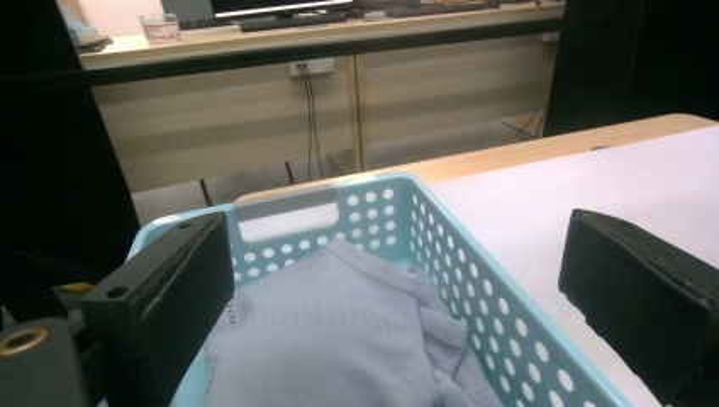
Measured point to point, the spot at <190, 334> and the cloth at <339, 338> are 13 centimetres apart.
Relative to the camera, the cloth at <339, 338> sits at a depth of 20 centimetres.
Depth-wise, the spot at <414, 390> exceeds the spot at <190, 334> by 11 centimetres.
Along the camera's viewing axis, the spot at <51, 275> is 107 centimetres out.
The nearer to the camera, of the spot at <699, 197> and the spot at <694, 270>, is the spot at <694, 270>.
